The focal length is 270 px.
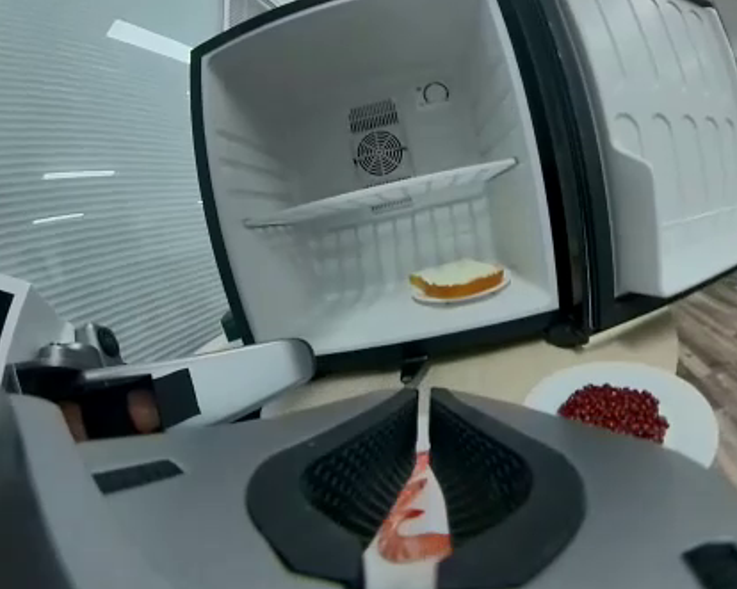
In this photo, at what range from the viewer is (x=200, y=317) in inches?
34.25

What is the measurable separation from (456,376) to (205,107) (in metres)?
0.45

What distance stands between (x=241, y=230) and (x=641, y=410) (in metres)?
0.46

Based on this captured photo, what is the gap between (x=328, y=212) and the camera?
422mm

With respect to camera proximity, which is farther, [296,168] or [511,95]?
[296,168]

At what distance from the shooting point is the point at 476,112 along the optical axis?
1.137 feet

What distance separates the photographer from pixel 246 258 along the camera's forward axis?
350 mm

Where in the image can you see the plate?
[406, 518]

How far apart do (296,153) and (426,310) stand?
380 millimetres

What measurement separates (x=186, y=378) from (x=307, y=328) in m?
0.32

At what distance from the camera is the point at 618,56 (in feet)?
0.44

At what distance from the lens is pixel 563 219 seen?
230mm

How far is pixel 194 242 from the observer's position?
2.860 ft

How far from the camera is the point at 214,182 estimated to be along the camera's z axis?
12.03 inches

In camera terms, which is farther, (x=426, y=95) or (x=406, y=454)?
(x=426, y=95)

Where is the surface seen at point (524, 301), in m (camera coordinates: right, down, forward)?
(0.186, 0.012, 0.289)

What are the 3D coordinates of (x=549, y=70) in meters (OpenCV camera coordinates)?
(0.160, -0.208, 0.161)

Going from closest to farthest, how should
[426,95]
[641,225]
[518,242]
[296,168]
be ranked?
[641,225]
[518,242]
[426,95]
[296,168]
